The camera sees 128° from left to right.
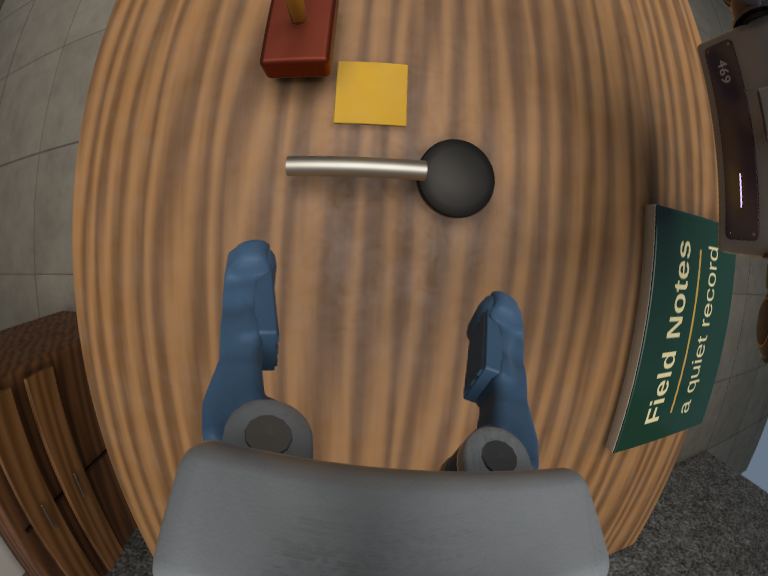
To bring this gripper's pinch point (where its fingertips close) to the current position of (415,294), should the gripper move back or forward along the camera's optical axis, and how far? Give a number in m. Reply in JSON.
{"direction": "forward", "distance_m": 0.353}

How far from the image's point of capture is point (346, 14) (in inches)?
16.00

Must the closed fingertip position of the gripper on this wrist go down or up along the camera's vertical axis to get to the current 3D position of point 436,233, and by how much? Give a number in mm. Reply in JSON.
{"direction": "up", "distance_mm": 76}

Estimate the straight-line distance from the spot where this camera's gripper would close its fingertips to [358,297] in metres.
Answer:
0.349

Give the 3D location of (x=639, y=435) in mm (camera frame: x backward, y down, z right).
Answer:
(-520, 299, 519)

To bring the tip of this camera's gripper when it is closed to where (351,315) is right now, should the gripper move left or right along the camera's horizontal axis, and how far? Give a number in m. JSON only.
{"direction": "left", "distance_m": 0.043}

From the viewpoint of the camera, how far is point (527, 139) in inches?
17.94

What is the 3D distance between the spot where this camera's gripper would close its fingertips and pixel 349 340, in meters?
0.366

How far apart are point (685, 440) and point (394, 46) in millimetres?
2757

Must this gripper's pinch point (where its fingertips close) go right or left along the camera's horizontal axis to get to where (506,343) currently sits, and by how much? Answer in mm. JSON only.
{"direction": "right", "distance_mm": 41}

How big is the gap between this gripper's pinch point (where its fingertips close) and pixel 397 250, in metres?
0.347

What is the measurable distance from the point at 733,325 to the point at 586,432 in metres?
2.206

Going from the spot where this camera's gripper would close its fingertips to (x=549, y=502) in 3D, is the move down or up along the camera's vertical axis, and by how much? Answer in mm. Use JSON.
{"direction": "down", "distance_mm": 35}

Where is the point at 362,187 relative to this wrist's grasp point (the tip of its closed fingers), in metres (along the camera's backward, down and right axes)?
(-0.326, -0.136, -0.027)

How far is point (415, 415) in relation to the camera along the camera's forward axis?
0.504 meters

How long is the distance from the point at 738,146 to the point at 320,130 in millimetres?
556

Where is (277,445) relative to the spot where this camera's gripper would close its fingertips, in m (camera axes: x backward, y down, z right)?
(0.065, 0.029, -0.018)

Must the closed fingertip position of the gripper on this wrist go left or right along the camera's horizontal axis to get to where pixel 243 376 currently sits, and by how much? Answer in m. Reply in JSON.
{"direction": "left", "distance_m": 0.029}

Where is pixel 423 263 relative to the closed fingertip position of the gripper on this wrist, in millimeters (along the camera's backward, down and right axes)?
(-348, -34, 56)

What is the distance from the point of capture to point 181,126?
413mm
